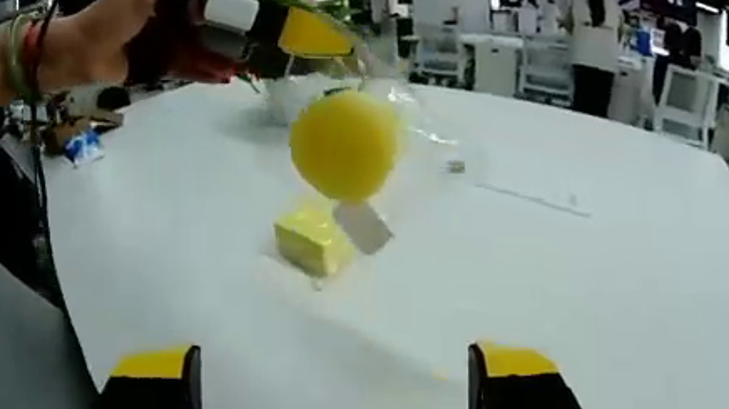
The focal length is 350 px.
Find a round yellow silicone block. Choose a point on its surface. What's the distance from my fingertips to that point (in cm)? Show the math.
Where the fingertips would meet: pixel (363, 339), depth ~ 12.8 cm
Round yellow silicone block: pixel (343, 137), depth ~ 23.1 cm
Ahead = object depth - fingertip depth = 23.1 - 12.8 = 10.3 cm
Right of the fingertips ~ -0.5 cm
Down from the fingertips ~ -9.3 cm
Total distance = sqrt(ahead**2 + right**2 + down**2) = sqrt(10.3**2 + (-0.5)**2 + (-9.3)**2) = 13.9 cm
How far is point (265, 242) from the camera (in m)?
0.46
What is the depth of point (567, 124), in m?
0.77
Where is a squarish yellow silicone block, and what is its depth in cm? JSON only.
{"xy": [310, 241], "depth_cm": 38.7}
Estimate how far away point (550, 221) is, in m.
0.43
